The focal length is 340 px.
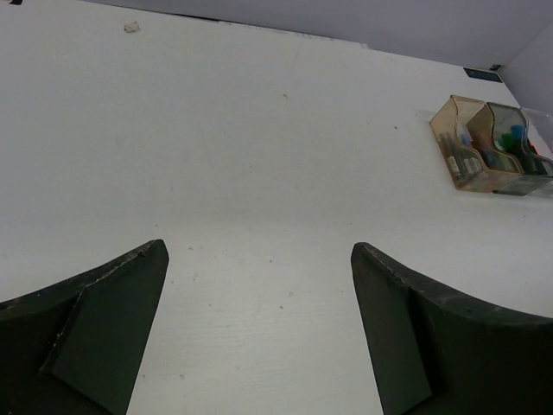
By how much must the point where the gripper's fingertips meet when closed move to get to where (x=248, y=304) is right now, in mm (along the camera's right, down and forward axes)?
(-18, 86, 223)

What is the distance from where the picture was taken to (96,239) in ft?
1.187

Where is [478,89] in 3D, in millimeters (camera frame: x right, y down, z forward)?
(467, -271, 752)

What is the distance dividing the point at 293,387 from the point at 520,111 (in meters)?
0.638

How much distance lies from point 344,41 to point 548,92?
0.493m

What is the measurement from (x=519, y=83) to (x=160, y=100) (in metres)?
0.858

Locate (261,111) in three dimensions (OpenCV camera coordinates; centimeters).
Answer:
(-1.3, -15.4, 52.5)

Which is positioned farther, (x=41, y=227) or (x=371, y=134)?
(x=371, y=134)

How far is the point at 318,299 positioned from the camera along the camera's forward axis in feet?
1.309

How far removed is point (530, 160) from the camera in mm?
610

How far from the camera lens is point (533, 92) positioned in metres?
0.794

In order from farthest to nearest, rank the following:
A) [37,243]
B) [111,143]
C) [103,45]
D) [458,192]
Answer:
[458,192] > [103,45] > [111,143] > [37,243]

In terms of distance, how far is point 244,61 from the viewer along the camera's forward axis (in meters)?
0.573

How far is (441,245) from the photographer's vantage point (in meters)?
0.493

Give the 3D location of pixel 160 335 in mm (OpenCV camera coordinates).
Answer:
(-108, 124, 333)

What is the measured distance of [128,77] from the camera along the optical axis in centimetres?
48.5

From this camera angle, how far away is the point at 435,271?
466mm

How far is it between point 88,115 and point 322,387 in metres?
0.431

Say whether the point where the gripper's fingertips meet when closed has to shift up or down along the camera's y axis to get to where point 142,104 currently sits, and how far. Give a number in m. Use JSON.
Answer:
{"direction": "up", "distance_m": 0.164}

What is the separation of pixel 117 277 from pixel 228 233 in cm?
30.5

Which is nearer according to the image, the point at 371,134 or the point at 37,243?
the point at 37,243

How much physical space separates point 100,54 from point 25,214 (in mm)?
270

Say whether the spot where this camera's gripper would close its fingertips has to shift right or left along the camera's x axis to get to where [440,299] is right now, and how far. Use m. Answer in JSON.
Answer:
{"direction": "right", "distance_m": 0.047}

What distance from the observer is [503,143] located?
652mm

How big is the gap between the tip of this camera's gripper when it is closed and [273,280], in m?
0.254

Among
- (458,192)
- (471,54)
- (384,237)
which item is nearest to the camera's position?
(384,237)

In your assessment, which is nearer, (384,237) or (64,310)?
(64,310)
